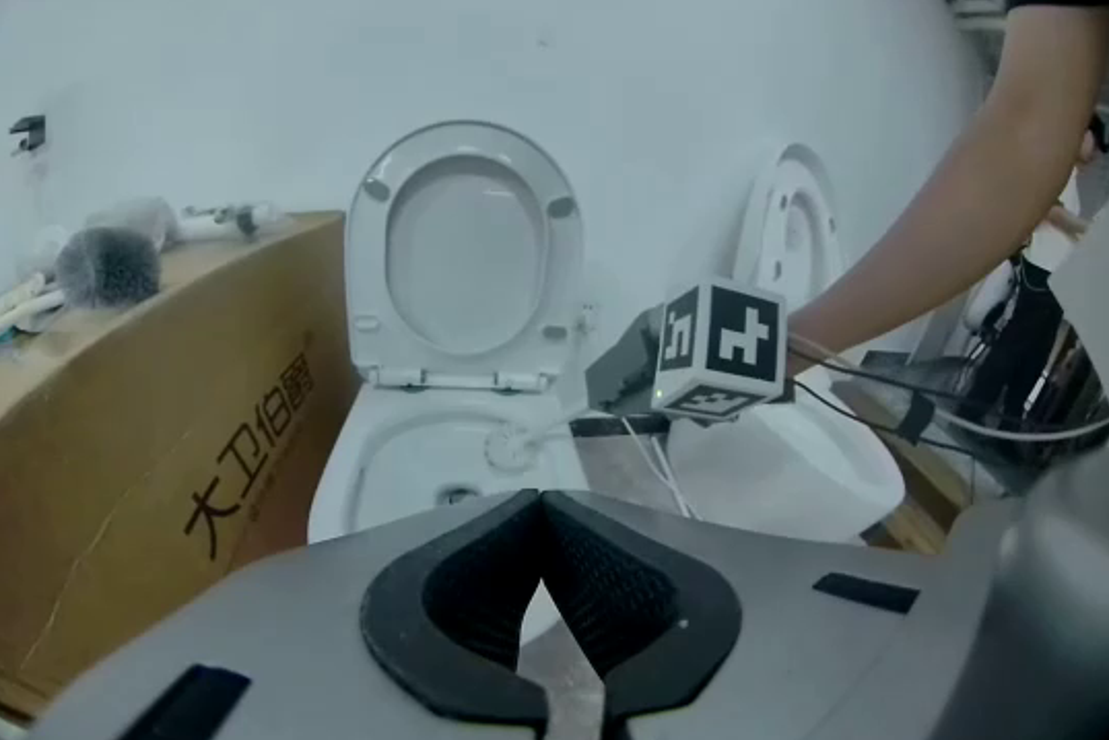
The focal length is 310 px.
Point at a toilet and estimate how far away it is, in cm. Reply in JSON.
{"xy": [466, 225], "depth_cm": 44.8}
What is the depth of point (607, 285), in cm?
79.5
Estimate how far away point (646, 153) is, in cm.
65.1
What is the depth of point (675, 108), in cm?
60.5
